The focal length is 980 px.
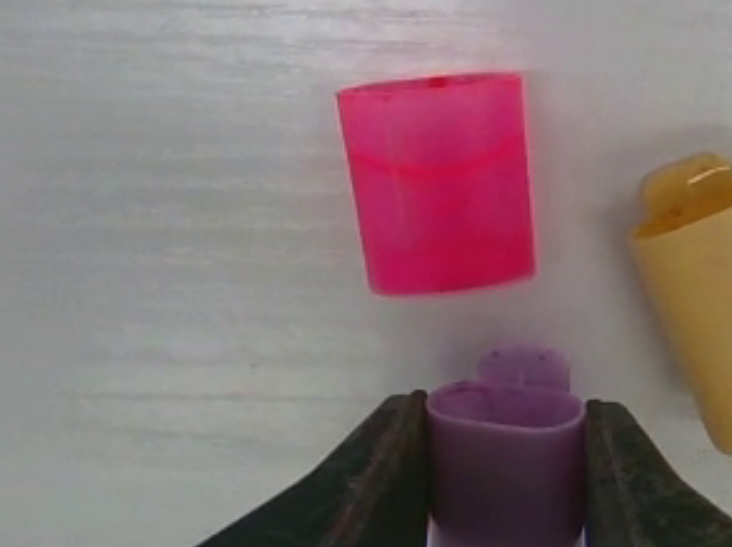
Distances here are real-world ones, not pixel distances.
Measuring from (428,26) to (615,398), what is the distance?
0.067 metres

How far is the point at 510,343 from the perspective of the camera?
0.159 meters

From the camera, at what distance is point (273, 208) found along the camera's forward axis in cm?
16.0

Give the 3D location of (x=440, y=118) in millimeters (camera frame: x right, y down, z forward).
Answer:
(11, -22, 139)

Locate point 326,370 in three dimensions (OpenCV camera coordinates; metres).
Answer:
(-0.006, 0.016, 0.166)

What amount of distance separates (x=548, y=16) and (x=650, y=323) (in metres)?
0.051

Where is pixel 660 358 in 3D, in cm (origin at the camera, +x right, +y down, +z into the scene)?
(4.8, 1.4, 15.5)

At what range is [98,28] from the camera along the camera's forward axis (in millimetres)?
158

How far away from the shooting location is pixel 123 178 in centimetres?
16.4

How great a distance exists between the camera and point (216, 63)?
0.155 metres

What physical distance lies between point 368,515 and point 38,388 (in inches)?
3.84

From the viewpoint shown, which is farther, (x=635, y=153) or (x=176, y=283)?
(x=176, y=283)

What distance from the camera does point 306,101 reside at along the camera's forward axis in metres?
0.154

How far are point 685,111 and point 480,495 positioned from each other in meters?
0.065

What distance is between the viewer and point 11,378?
0.583 feet

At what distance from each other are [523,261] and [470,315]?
0.017 metres

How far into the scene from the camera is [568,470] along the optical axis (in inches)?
5.22

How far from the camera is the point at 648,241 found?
0.135 m

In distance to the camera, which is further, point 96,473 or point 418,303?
point 96,473

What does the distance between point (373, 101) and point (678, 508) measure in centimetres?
7.2

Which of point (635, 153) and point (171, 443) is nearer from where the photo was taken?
point (635, 153)
